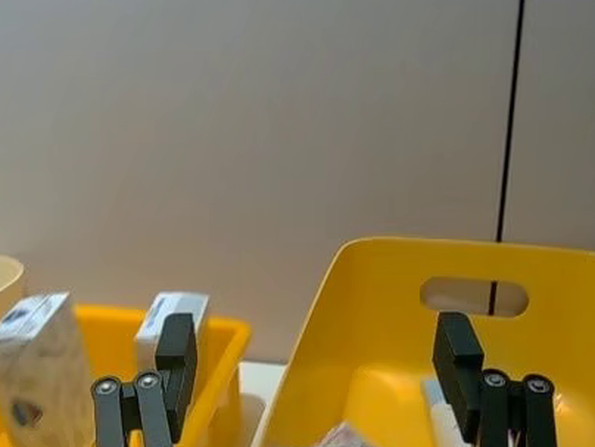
**Would you say the spot at column 398, row 188 sits under 800 millimetres away from the camera? Answer in JSON.**
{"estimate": true}

**Of the spot at column 374, row 208 and the spot at column 473, row 357, which is a longer way from the camera? Answer in JSON.**
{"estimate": "spot at column 374, row 208"}

**Quick one: depth of the spot at column 150, row 283? In millimeters, please. Answer in JSON.**
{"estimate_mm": 503}

